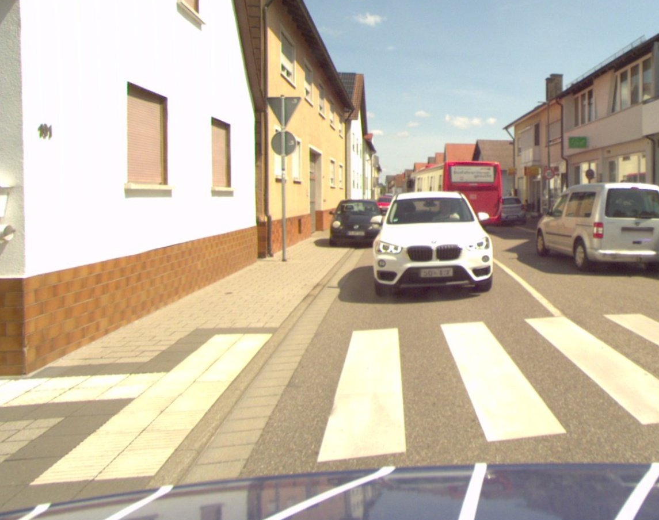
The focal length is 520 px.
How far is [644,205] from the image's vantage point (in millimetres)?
8164

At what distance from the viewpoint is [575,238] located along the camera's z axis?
32.0ft

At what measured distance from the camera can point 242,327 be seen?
7.43m

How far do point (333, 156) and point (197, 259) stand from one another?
58.4ft

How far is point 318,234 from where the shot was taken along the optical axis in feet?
75.1

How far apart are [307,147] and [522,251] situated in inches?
343

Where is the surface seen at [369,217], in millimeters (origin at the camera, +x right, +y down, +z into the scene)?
(1471, -1431, 17785)

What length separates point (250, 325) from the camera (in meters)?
7.45

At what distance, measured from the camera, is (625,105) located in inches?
720

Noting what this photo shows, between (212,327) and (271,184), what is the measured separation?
722 centimetres

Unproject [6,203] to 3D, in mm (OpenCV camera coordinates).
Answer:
(-2511, -509, 5257)

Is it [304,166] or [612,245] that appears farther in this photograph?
[304,166]

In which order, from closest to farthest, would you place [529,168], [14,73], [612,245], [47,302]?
[14,73]
[47,302]
[612,245]
[529,168]

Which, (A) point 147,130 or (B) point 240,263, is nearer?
(A) point 147,130

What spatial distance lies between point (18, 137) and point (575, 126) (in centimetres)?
2451

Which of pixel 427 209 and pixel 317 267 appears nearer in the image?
pixel 427 209

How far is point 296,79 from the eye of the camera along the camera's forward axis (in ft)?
56.4

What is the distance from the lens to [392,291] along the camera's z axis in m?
7.48

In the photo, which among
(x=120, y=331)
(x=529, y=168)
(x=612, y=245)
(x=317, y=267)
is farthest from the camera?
(x=529, y=168)

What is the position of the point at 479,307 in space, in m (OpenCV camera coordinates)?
(2.20, 0.71, 7.45)

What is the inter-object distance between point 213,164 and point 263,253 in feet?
12.1

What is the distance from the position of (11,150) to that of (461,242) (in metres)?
5.29

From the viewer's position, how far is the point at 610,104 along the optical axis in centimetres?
1910
